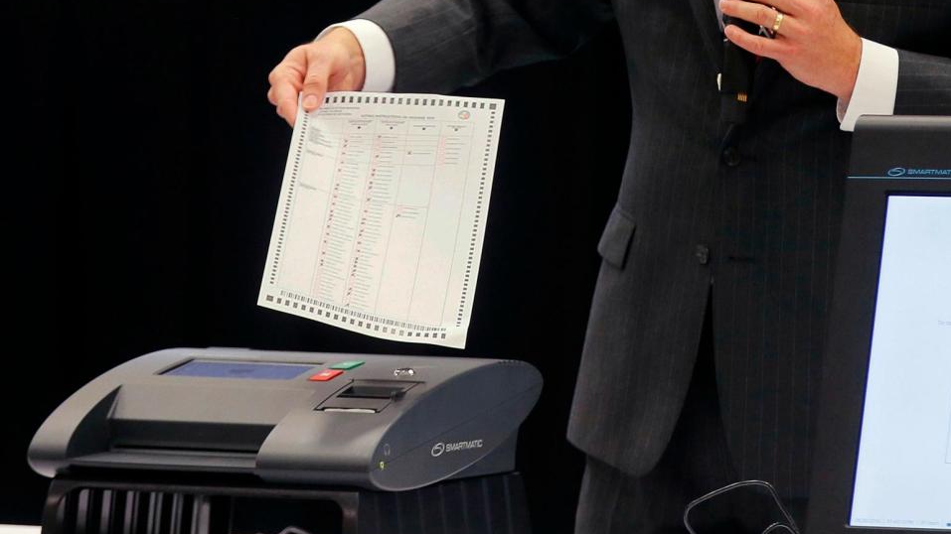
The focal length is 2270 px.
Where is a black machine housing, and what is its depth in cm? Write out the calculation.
Position in the image: (292, 448)
Edge pixels: (30, 460), (511, 460)
Size in pixels = 511 - 30 = 481 px
True size ≈ 43.9 cm
Depth = focal length · true size / size in pixels = 2270 · 43.9 / 481 = 207.2 cm
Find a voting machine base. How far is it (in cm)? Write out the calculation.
Position in the image: (368, 527)
Edge pixels: (46, 519), (527, 531)
Size in pixels = √((527 - 46)² + (531 - 519)²) = 481 px
True size ≈ 44.3 cm
Depth = focal length · true size / size in pixels = 2270 · 44.3 / 481 = 209.1 cm
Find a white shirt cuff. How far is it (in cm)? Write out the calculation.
Position in the image: (871, 84)
Edge pixels: (850, 131), (890, 48)
Size in pixels = √((890 - 850)² + (131 - 48)²) = 92 px
True size ≈ 9.5 cm
Depth = focal length · true size / size in pixels = 2270 · 9.5 / 92 = 234.4 cm
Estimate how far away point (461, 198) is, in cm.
205.3
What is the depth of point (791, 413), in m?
2.40
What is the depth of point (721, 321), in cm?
241.9
